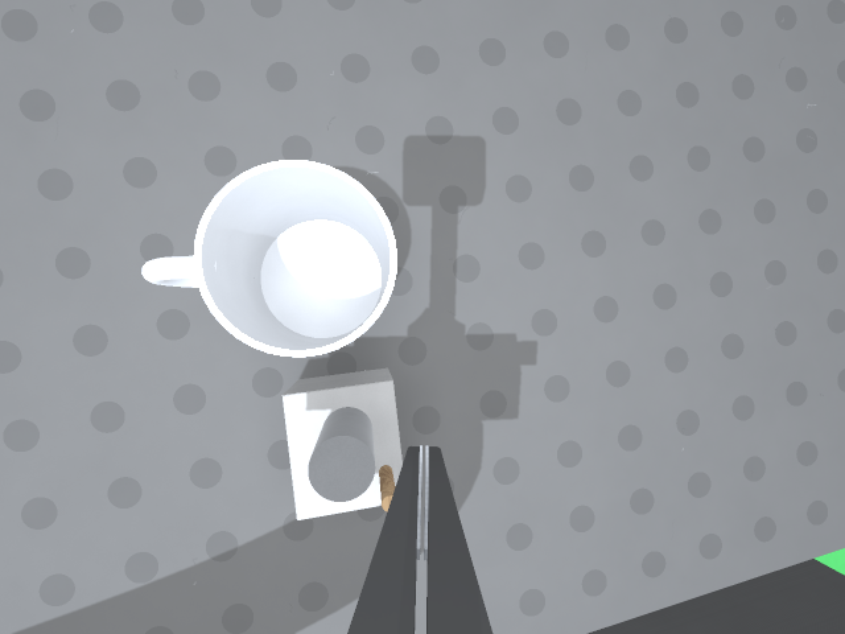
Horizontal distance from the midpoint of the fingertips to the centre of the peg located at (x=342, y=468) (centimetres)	3.4
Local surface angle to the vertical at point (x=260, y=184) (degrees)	0
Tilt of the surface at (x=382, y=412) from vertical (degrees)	90
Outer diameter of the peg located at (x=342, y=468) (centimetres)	2.7
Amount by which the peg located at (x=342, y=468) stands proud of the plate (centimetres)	5.3
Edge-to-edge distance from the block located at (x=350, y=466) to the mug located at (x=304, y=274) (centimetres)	2.2
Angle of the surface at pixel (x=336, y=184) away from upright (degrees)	0
